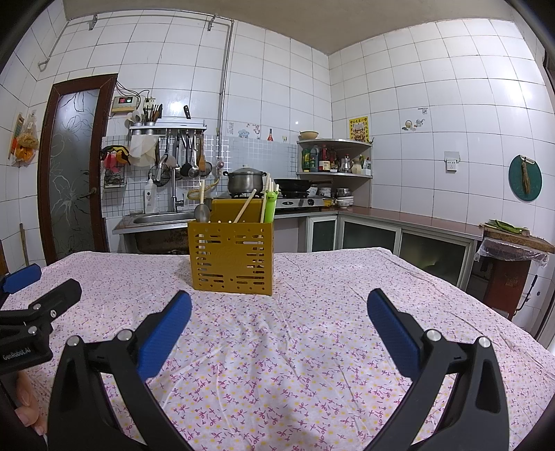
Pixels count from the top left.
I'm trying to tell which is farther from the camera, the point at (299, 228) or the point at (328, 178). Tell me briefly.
The point at (328, 178), by depth.
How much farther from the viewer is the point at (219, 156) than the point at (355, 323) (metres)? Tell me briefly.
1.28 meters farther.
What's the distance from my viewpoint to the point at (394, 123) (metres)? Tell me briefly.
About 1.62 meters from the camera.
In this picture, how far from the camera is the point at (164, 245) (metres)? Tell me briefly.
Approximately 1.04 meters.
